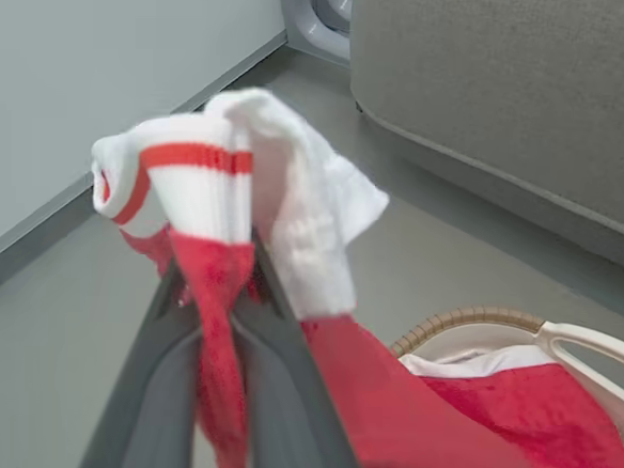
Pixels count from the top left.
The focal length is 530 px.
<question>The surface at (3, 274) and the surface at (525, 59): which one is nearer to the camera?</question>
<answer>the surface at (525, 59)</answer>
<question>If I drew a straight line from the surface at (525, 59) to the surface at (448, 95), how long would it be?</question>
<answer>77 mm</answer>
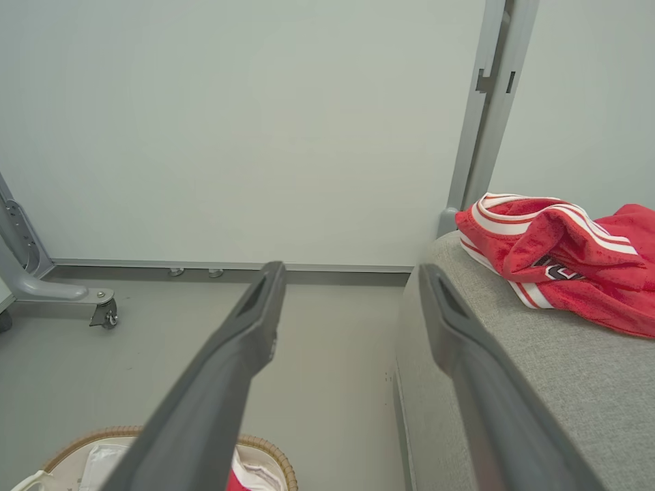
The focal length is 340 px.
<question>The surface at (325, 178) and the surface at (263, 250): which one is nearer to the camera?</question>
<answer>the surface at (325, 178)</answer>
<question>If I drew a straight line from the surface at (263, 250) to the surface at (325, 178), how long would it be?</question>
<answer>232 mm</answer>
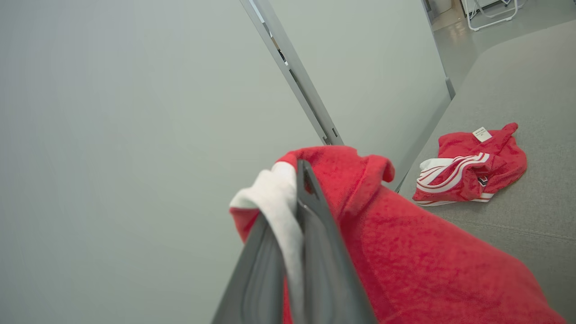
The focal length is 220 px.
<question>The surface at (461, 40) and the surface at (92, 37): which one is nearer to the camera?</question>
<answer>the surface at (92, 37)</answer>
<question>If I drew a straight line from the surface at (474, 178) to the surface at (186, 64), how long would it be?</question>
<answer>645 mm</answer>
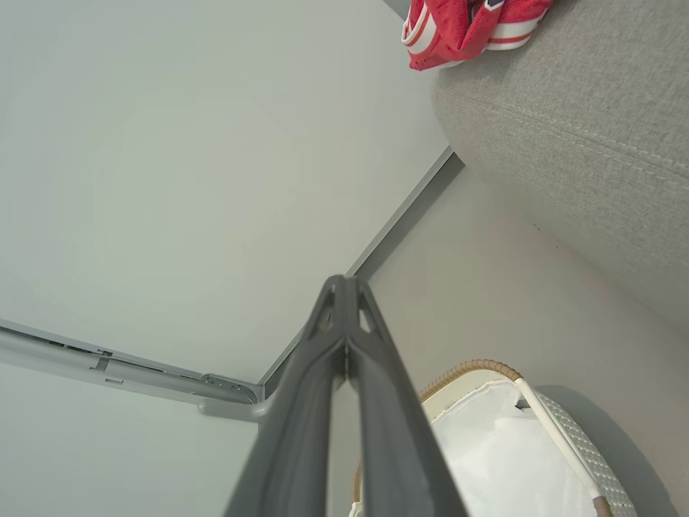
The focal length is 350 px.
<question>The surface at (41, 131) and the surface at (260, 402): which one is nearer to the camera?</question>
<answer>the surface at (41, 131)</answer>
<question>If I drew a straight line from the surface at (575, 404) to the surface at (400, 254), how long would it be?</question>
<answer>480 mm</answer>
